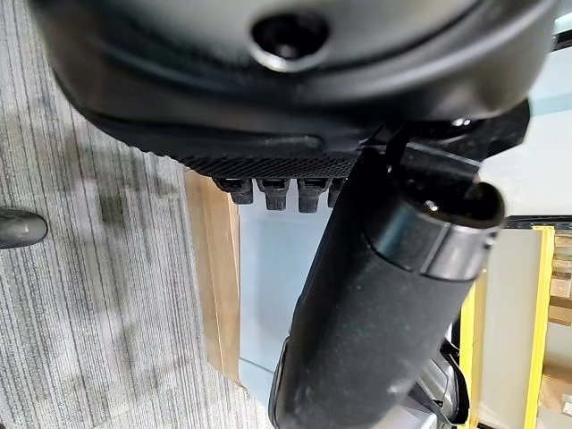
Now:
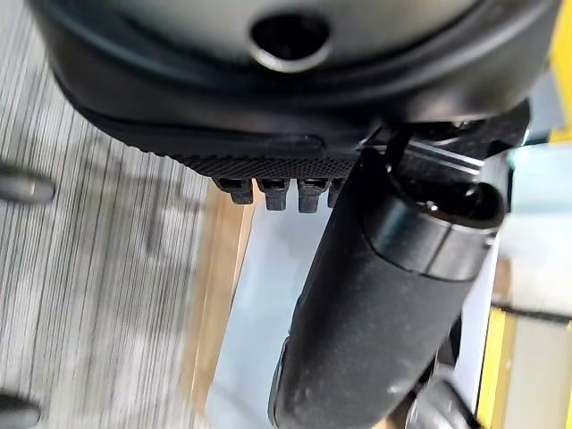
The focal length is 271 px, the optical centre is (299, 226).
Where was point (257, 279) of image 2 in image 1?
[259, 268]
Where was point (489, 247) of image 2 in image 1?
on the gripper
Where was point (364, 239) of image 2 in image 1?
on the gripper
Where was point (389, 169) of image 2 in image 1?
on the gripper
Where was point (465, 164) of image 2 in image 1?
on the gripper
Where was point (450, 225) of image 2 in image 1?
on the gripper
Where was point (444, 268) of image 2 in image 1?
on the gripper
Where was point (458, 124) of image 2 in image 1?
on the gripper
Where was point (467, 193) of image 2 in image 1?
on the gripper
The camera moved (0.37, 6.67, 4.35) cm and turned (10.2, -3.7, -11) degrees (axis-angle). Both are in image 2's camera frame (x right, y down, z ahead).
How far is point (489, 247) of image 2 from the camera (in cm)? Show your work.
Match in image 1: it moves with the camera, so can't triangulate
Depth by eye ≈ 6.1 cm
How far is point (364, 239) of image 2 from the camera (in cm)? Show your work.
Match in image 1: it moves with the camera, so can't triangulate
Depth by eye ≈ 6.3 cm
